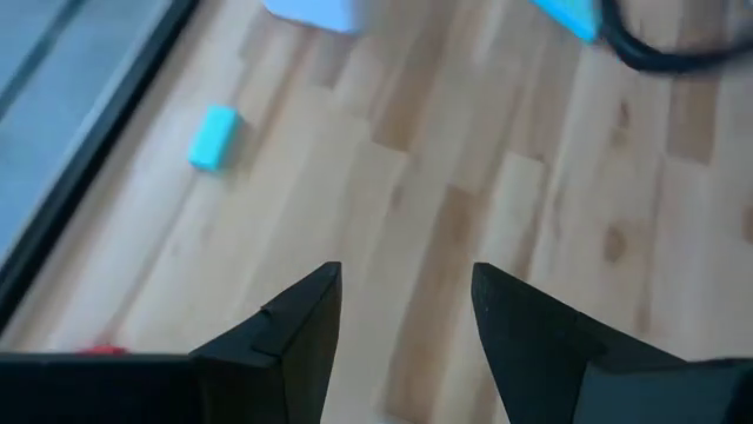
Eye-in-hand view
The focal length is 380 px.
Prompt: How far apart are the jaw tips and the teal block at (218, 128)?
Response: 31.4 centimetres

